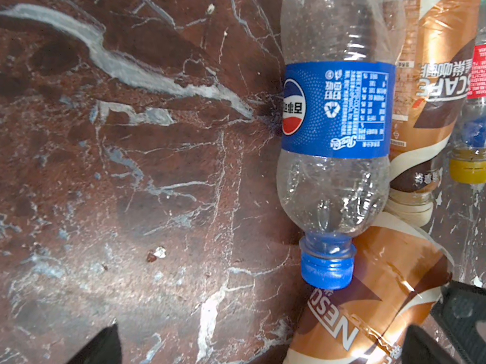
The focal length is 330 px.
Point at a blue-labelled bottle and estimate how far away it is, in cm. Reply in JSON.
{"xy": [342, 6], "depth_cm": 14.3}
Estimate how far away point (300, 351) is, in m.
0.198
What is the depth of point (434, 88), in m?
0.186
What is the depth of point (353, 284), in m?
0.192
